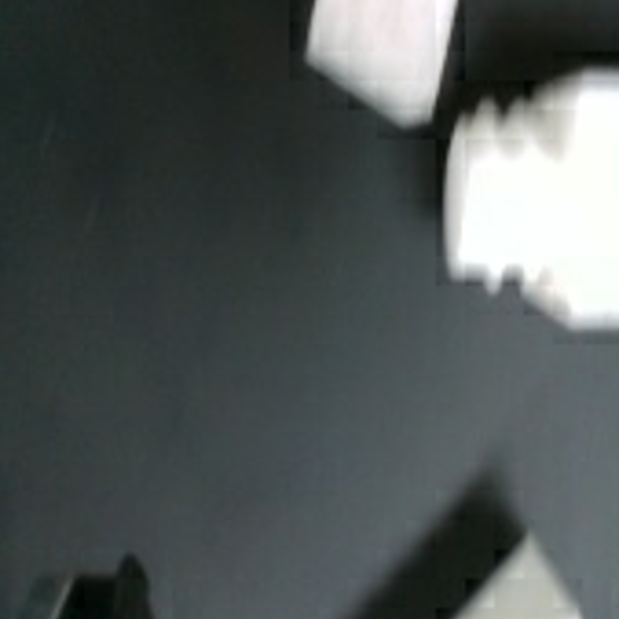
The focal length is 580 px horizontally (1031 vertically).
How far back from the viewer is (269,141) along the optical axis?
0.157 metres

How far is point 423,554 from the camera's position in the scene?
6.61 inches

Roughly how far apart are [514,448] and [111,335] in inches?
4.51

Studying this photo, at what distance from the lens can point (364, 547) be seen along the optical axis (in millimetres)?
167

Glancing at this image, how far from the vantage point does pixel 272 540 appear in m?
0.165

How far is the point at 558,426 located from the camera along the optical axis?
6.56 inches

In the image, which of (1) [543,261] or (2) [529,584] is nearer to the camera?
(1) [543,261]

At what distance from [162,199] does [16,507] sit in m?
0.060

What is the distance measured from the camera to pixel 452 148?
0.481 feet

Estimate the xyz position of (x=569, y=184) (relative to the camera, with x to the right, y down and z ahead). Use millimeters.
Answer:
(62, -17, 135)

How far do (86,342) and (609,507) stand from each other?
15.3 cm

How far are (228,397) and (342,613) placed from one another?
0.049 metres

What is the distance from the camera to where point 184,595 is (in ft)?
0.542

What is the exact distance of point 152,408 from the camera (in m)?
0.161

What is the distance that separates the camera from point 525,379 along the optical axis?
0.541 ft

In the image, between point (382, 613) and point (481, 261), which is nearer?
point (481, 261)

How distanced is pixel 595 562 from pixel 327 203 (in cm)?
10.2

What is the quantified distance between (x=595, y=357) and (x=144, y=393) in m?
0.129

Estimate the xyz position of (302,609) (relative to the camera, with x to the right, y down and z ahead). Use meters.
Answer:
(-0.002, 0.049, 0.168)

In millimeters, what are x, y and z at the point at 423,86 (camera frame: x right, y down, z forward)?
(25, -27, 125)
